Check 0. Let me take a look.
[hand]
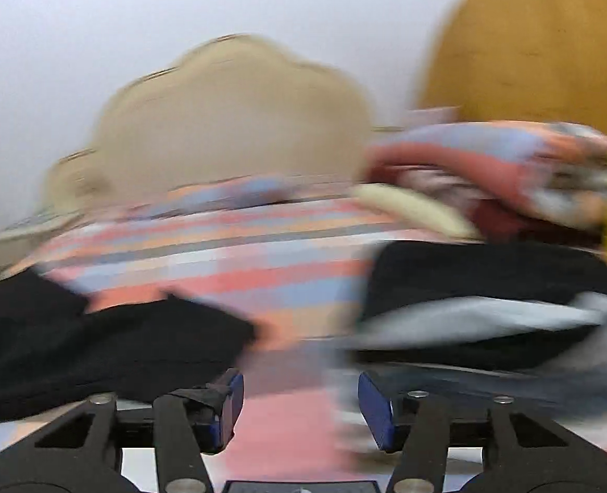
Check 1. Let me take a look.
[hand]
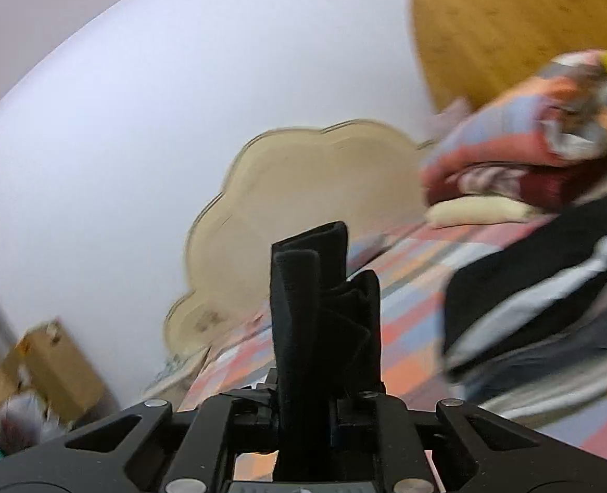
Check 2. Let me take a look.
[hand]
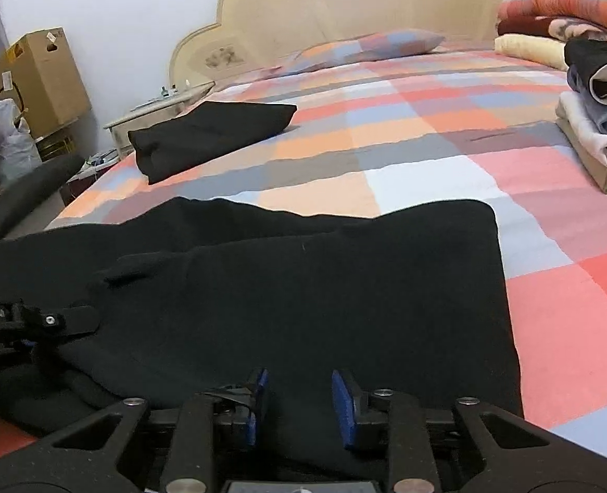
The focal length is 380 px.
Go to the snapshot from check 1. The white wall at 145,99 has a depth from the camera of 182.8 cm.
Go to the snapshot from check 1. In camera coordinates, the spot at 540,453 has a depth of 5.6 cm.
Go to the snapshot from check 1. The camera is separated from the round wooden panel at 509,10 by 98.3 cm.
